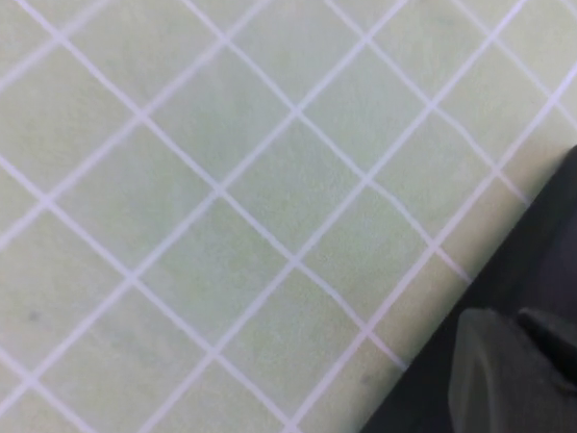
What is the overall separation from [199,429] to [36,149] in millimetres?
116

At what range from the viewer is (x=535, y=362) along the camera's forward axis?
92 mm

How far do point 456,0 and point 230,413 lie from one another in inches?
7.97

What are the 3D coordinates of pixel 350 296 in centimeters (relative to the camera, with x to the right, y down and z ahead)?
(2.4, 3.1, 24.4)

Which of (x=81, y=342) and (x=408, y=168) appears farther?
(x=408, y=168)

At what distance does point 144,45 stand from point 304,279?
0.362 feet

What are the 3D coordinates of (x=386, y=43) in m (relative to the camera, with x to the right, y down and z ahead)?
(0.042, -0.074, 0.272)

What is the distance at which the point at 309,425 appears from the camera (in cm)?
23.1

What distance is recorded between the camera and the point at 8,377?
20.7 centimetres

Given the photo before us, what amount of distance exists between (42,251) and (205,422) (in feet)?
0.271

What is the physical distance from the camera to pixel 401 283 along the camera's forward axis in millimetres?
253

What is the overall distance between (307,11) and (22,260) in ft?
0.489

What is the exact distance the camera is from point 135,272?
223mm

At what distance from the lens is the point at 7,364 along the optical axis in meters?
0.208

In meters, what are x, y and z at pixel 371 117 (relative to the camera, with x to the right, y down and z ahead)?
(0.034, -0.041, 0.263)

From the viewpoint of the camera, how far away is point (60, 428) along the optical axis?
0.207 meters

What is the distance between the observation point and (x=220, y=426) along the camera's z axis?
22.1 cm

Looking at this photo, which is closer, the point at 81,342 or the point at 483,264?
the point at 81,342

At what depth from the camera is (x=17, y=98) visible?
230 millimetres

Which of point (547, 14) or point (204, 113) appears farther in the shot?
point (547, 14)

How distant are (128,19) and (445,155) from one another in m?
0.141
